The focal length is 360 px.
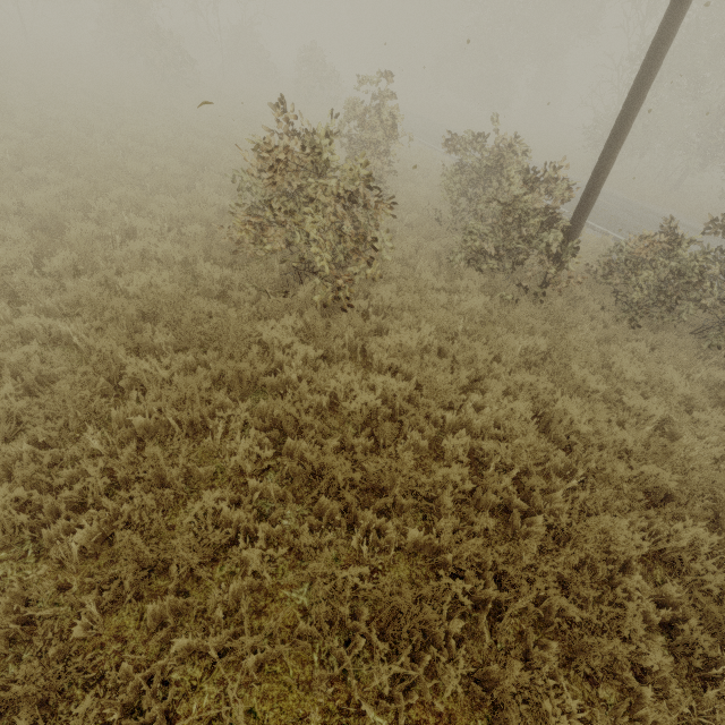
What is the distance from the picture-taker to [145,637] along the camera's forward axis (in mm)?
2924

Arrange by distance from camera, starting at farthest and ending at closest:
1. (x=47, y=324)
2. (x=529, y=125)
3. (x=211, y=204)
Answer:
(x=529, y=125) → (x=211, y=204) → (x=47, y=324)

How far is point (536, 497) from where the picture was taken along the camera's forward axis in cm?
425

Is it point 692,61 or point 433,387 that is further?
point 692,61

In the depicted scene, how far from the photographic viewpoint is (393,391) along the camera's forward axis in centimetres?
529

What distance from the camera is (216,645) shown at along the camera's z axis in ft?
9.16

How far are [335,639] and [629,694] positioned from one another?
104 inches

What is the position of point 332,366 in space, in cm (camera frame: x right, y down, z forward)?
(-46, 6, 555)

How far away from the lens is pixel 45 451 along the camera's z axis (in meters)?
3.67

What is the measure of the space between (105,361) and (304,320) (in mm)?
2801

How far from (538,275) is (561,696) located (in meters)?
8.16

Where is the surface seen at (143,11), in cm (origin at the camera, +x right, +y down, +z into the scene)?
(-1222, -1954, 2020)

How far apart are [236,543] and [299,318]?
3.53 metres

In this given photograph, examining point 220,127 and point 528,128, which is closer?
point 220,127

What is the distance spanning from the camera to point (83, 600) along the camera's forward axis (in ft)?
9.43

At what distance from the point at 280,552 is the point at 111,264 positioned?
19.4ft

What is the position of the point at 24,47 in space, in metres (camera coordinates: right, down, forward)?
(-18.03, -16.82, 19.33)

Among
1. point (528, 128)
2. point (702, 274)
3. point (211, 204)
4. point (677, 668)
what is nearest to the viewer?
point (677, 668)

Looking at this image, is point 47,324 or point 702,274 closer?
point 47,324

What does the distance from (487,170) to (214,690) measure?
1070 cm

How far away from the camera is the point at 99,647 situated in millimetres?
2830

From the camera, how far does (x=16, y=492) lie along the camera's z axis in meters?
2.99

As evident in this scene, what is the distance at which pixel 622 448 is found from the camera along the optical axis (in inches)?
200
